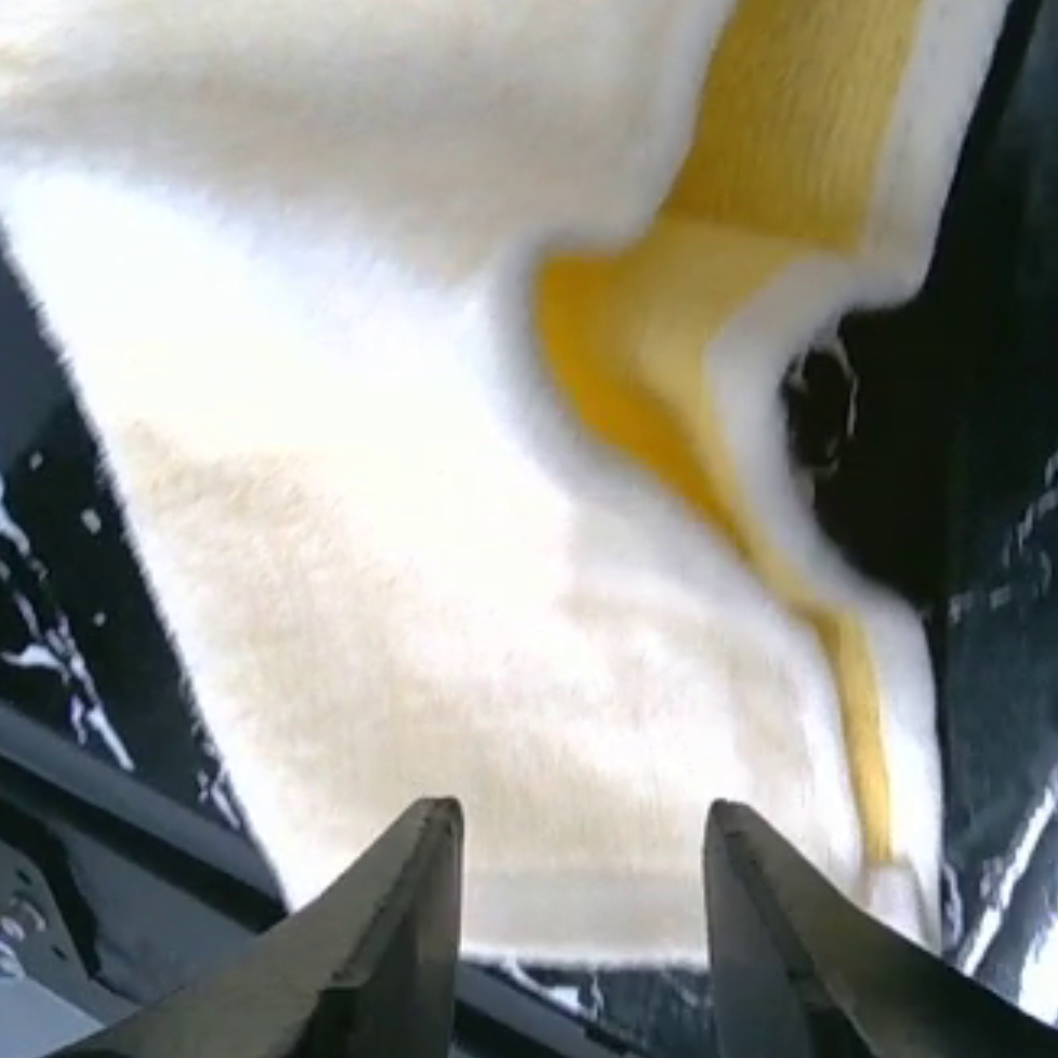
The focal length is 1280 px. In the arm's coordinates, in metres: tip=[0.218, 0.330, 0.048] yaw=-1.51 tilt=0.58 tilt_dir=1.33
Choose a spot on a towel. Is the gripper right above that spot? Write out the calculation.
Towel: at (439, 206)
Going straight down, the gripper lands at: (714, 669)
Gap right in the picture ≈ -0.034 m
Gap up in the picture ≈ 0.058 m
Picture right, in the arm's axes = (cos(yaw), sin(yaw)) = (cos(-1.51), sin(-1.51)) = (0.061, -0.998)
Picture up, in the arm's axes = (-sin(yaw), cos(yaw)) = (0.998, 0.061)
Move = gap right × picture right + gap up × picture up = -0.034 × (0.061, -0.998) + 0.058 × (0.998, 0.061) = (0.056, 0.037) m
Target = tip + move = (0.218, 0.330) + (0.056, 0.037) = (0.274, 0.367) m
Distance to move = √(0.056² + 0.037²) = 0.067 m
Lined up (within 0.02 m)? 0.067 ≥ 0.02, so no
